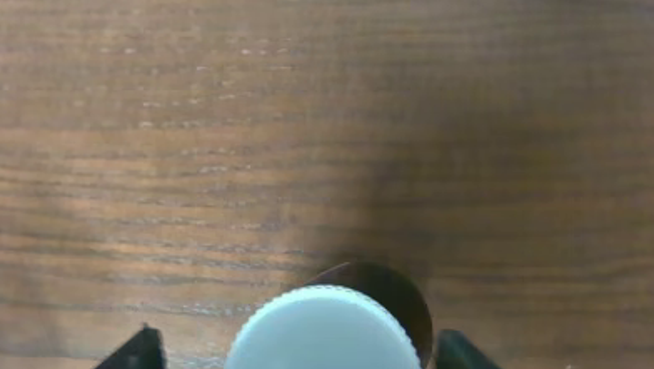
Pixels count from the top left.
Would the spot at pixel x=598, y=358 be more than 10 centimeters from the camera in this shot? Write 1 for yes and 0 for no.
1
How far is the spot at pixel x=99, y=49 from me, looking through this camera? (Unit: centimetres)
21.1
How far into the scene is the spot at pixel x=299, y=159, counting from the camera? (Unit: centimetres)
19.9
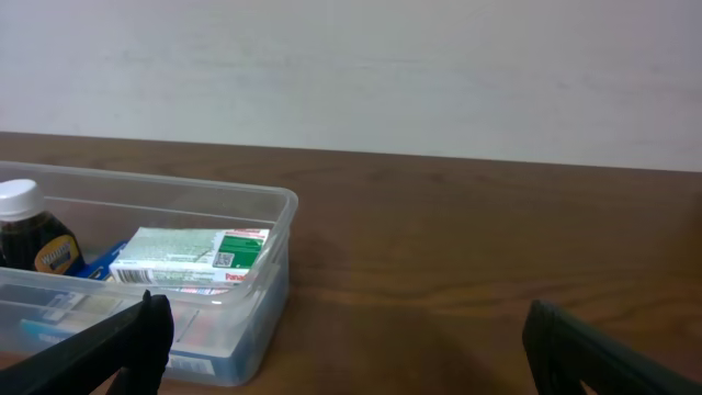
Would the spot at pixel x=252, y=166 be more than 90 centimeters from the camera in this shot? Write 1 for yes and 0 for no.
0
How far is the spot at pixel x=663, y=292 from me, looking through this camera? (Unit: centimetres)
34.3
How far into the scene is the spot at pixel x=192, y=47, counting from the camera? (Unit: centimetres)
55.2
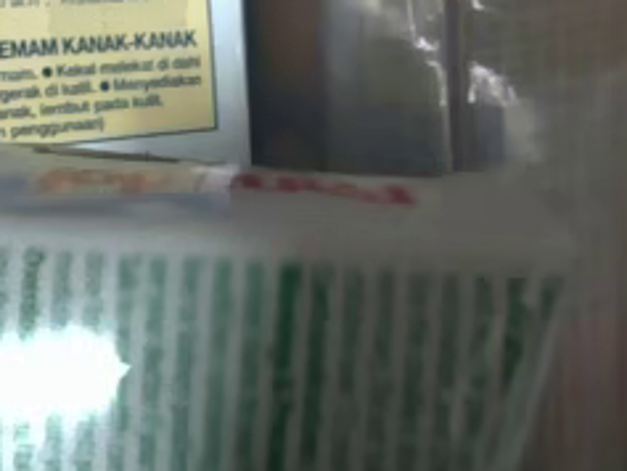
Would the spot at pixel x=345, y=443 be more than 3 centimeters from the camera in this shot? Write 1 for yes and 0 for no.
1
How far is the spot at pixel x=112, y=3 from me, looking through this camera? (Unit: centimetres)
11.4
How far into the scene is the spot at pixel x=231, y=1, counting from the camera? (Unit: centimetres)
12.4
